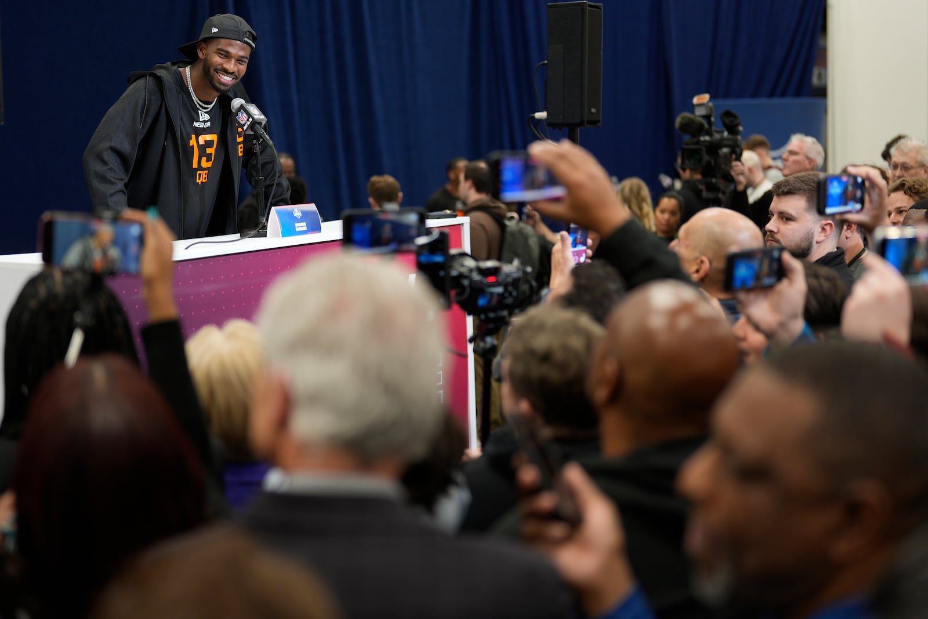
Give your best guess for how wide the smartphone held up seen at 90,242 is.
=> About 0.09 meters
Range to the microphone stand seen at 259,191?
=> About 4.06 meters
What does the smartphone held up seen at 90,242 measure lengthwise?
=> About 0.17 meters
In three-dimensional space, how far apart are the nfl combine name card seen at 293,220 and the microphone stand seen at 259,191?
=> About 0.18 meters
